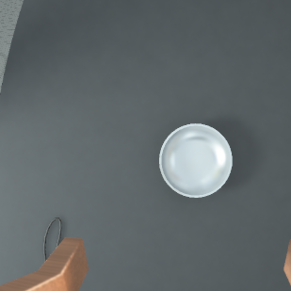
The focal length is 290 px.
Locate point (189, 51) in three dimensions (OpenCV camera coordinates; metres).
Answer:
(0.066, -0.145, 0.423)

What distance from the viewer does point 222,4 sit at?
1.398 feet

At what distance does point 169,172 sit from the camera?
1.326 ft

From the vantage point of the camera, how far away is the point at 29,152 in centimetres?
42.1

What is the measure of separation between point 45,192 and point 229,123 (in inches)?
11.68

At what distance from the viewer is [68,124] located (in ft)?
1.382

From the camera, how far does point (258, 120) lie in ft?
1.367

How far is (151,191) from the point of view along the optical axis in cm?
41.5

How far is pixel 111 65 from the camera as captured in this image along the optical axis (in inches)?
16.70

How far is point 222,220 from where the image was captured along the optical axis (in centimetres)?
41.1

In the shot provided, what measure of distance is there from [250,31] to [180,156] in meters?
0.236

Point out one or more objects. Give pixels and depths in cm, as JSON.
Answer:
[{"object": "bowl", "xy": [195, 160], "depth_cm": 41.2}]

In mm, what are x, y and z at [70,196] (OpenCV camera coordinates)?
(-113, 75, 417)

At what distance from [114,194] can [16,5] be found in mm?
1452
